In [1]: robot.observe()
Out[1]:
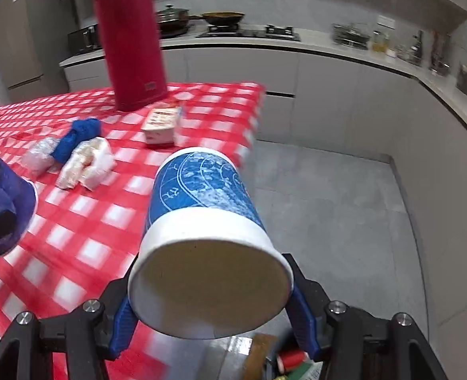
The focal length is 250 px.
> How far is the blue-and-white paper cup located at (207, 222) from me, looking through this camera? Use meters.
0.08
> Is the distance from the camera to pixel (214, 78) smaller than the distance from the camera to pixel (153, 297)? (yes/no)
No
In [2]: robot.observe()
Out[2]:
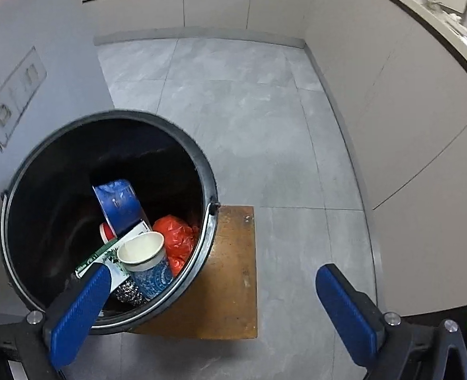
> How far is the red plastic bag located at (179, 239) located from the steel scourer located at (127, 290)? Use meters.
0.11
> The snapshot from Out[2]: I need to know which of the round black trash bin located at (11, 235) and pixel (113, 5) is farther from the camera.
pixel (113, 5)
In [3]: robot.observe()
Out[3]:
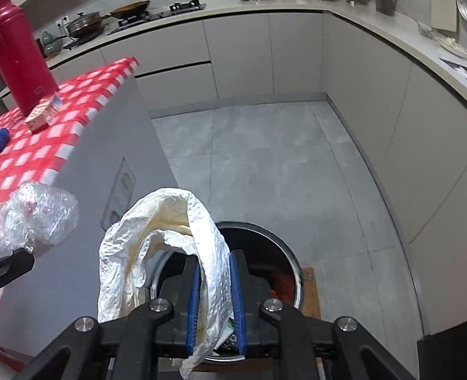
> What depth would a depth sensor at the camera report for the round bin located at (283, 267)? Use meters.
0.39
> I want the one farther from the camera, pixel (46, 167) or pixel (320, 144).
pixel (320, 144)
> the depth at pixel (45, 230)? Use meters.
0.12
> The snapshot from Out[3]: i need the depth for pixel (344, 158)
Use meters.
1.41
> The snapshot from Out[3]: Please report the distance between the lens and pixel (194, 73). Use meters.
1.63
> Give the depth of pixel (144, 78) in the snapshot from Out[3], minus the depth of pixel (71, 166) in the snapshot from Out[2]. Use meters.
1.35
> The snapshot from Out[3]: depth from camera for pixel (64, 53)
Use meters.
1.42
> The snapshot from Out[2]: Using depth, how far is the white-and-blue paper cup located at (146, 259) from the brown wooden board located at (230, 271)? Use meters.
0.19
